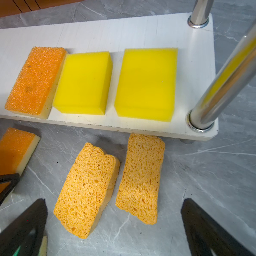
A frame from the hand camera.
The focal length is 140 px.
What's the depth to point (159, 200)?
Its depth is about 222 mm.

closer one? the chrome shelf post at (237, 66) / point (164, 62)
The chrome shelf post at (237, 66) is closest.

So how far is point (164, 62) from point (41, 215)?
~187 mm

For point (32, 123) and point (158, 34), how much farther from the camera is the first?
About 57 mm.

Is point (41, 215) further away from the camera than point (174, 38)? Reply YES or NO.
NO

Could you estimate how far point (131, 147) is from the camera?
Around 220 mm.

